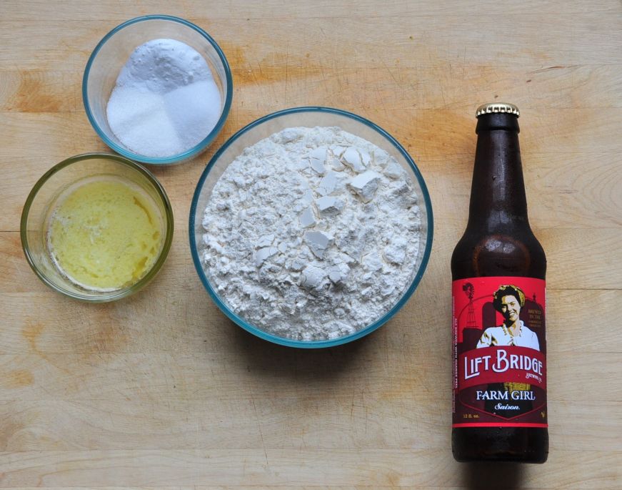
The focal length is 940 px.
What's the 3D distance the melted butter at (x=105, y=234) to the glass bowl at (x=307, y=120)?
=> Around 15.4cm, point to point.
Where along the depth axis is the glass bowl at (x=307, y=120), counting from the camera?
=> 61.4cm, roughly.
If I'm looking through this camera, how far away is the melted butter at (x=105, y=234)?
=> I'd estimate 62.3cm.
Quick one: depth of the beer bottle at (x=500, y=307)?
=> I'd say 56.8cm.
